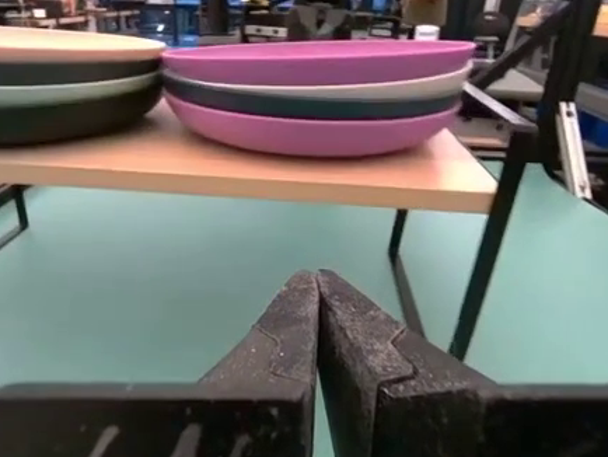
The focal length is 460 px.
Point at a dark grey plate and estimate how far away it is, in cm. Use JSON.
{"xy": [248, 103], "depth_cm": 22.1}
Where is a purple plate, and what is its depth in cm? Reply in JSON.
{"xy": [363, 60], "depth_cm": 21.0}
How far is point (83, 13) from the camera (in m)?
3.81
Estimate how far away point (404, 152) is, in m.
0.26
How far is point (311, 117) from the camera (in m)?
0.22
